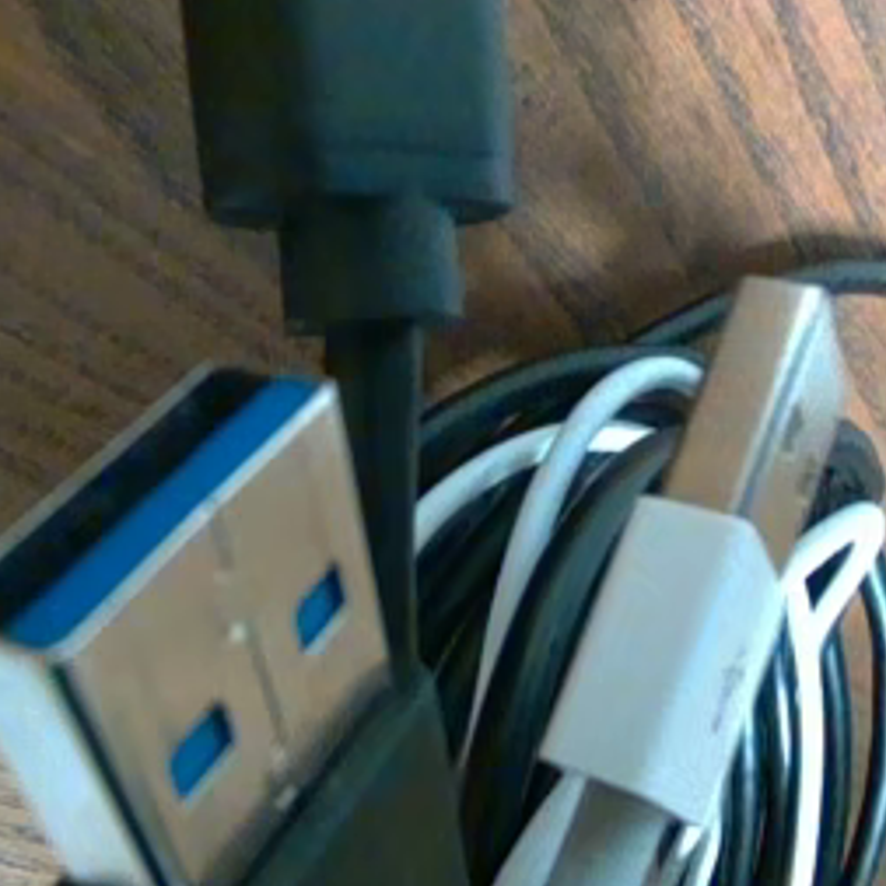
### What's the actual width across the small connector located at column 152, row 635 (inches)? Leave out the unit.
0.8

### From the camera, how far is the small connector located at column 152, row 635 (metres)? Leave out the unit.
0.046

